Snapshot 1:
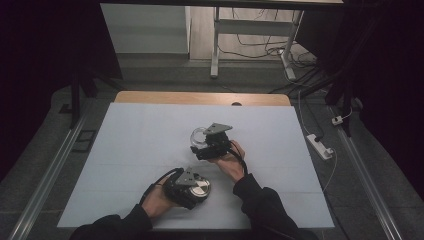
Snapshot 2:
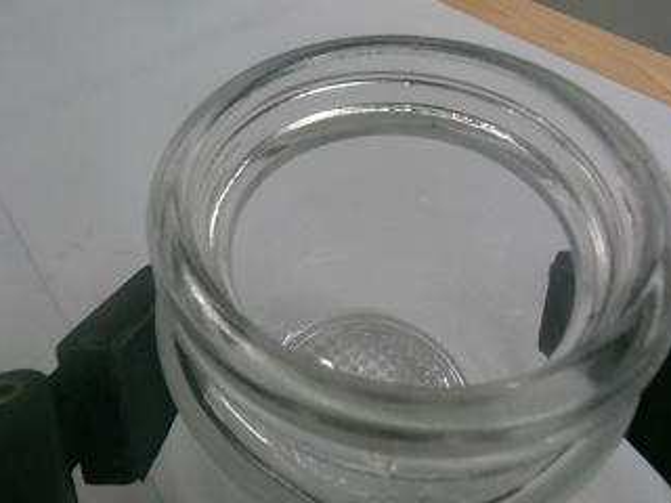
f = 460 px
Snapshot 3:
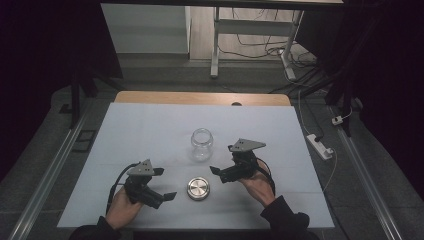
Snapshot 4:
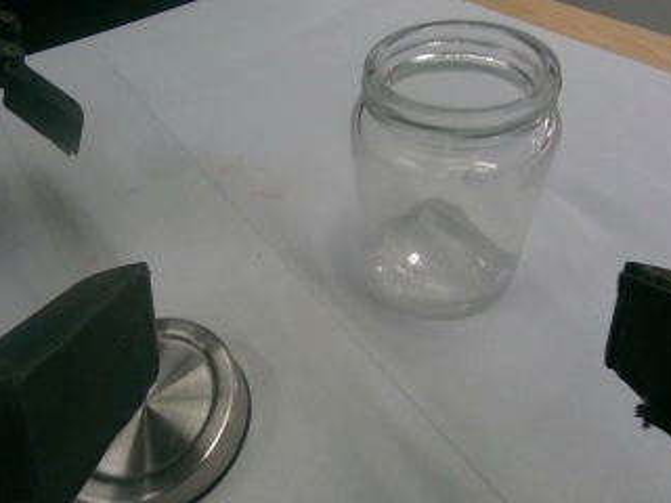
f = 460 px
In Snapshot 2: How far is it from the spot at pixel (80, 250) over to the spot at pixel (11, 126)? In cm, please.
Approximately 9.9 centimetres.

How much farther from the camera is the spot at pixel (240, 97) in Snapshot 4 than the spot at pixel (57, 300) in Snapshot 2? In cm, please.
17.1 centimetres.

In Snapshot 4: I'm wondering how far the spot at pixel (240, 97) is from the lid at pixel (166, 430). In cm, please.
Approximately 25.0 centimetres.

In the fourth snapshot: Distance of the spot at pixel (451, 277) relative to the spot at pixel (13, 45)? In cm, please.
Approximately 22.0 centimetres.

